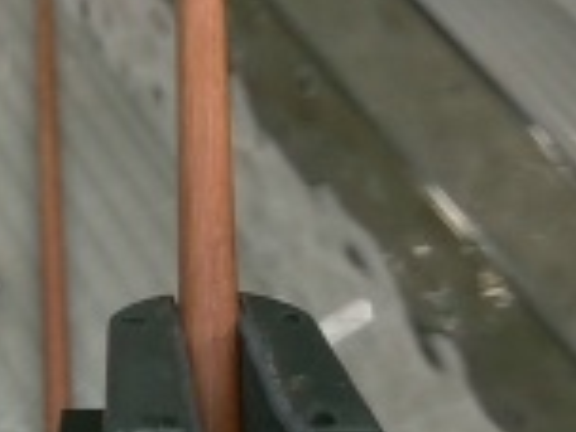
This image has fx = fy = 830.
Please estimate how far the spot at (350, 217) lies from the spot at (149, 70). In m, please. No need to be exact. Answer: 0.08
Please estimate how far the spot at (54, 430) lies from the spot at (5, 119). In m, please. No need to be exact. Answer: 0.11
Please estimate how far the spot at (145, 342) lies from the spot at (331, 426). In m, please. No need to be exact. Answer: 0.03
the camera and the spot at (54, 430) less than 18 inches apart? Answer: yes
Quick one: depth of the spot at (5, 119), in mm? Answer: 252
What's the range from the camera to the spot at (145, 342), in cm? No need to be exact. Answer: 9
